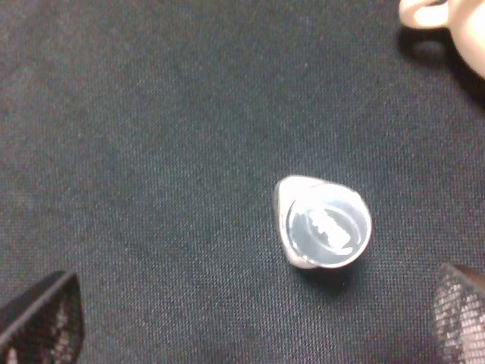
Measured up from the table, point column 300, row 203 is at 8.1 cm.
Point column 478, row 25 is 3.4 cm above the table.
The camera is 24.9 cm above the table.
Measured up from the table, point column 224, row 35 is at 0.0 cm.
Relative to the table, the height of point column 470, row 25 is 3.1 cm.
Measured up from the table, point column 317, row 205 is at 8.2 cm.
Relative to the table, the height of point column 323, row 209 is 8.3 cm.
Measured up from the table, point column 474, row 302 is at 15.5 cm.
